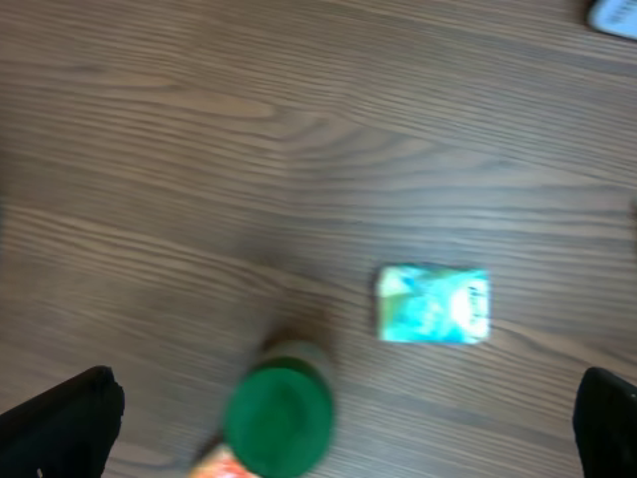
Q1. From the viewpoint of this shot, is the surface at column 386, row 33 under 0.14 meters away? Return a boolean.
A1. false

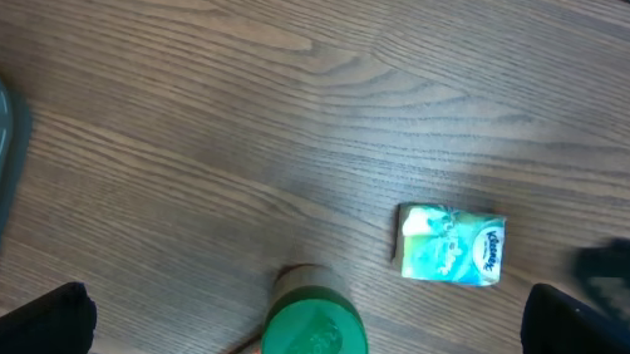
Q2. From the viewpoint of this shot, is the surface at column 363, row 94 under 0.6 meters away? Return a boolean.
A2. true

